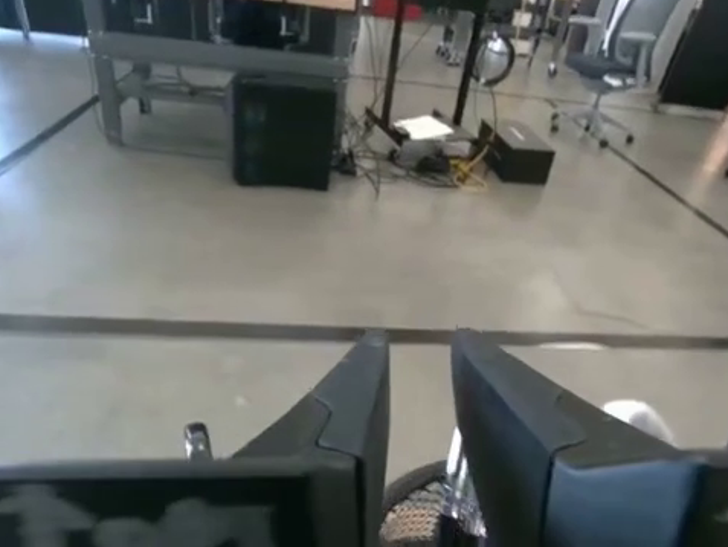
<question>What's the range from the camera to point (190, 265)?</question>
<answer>182.9cm.</answer>
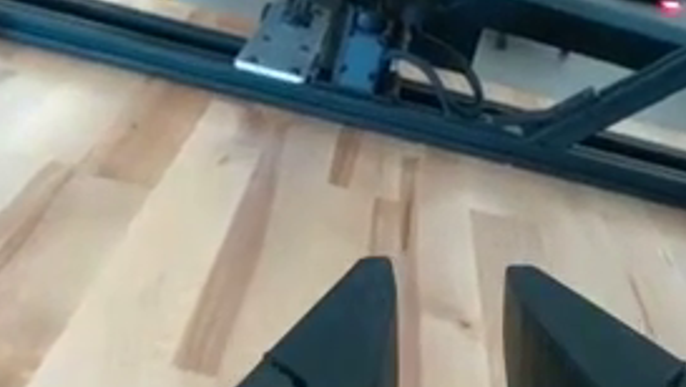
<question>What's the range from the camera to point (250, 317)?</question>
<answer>35.6cm.</answer>
